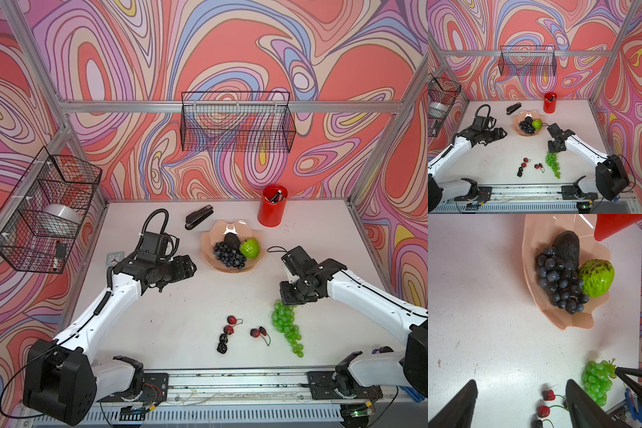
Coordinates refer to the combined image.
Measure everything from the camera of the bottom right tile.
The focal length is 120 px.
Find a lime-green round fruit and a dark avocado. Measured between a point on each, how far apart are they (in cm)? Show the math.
Lime-green round fruit: at (596, 278), depth ~ 23.7 cm
Dark avocado: at (567, 247), depth ~ 23.5 cm
Gap in the image plane ~ 8.0 cm
Depth gap = 23.7 - 23.5 = 0.2 cm
Total distance = sqrt(gap in the image plane**2 + depth gap**2) = sqrt(8.0**2 + 0.2**2) = 8.0 cm
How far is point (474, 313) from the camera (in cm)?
20.7
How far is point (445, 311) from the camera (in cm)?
18.6
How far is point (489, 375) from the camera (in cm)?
22.2
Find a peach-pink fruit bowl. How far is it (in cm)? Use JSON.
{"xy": [580, 325], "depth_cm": 25.7}
